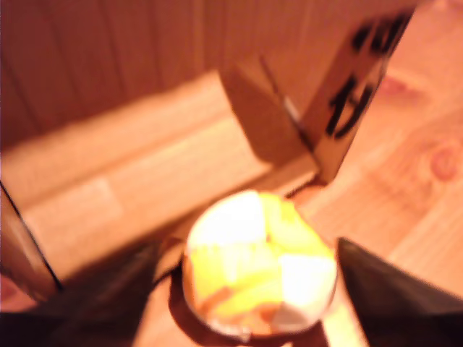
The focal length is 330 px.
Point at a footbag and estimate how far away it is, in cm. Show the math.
Pixel: (260, 264)
Edge pixels: (201, 319), (307, 225)
Size in pixels = sqrt((307 - 201)^2 + (319 - 225)^2) = 142 px
Real size: about 4.9 cm
Distance from the camera = focal length * real size / size in pixels = 330 * 4.9 / 142 = 11.4 cm
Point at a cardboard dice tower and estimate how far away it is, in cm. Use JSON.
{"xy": [347, 80], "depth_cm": 14.5}
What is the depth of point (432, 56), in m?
0.28
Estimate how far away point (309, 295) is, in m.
0.10
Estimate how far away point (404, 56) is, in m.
0.28
